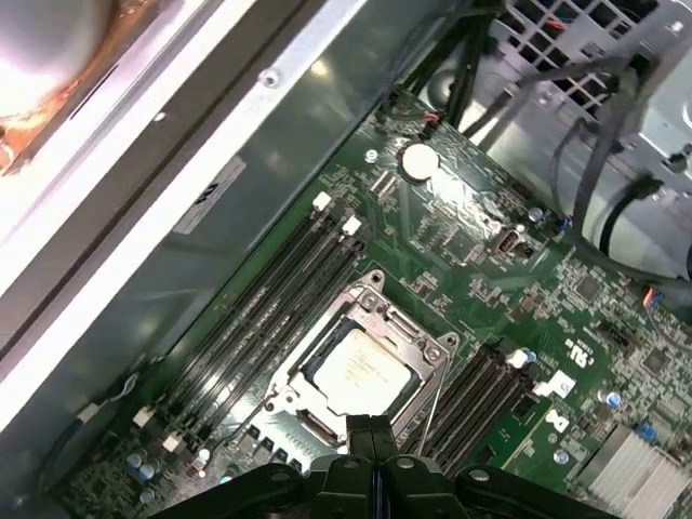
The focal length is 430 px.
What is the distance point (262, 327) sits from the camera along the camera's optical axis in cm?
23.7

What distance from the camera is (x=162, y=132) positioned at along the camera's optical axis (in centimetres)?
9.1

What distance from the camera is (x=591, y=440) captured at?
24.6cm

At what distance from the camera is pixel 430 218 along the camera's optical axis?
24.6 cm

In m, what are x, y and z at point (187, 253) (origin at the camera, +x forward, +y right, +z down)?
(0.154, -0.056, -0.004)

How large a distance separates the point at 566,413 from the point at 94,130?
0.330m

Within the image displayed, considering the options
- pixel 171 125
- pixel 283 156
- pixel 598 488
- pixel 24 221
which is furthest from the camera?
pixel 24 221

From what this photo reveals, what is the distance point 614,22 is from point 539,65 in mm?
55

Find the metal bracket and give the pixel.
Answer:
(433,351)

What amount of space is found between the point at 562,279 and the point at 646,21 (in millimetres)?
131

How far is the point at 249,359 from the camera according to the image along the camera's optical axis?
0.240 m

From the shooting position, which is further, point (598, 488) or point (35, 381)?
point (598, 488)

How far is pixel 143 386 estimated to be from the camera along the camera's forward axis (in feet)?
0.779

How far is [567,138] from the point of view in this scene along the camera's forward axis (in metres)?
0.263

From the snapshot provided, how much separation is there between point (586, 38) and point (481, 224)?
0.106 m

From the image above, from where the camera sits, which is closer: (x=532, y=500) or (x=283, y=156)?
(x=532, y=500)

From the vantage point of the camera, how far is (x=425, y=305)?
24.5 cm

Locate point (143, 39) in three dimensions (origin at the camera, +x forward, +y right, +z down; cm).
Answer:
(26.5, -12.5, -14.0)
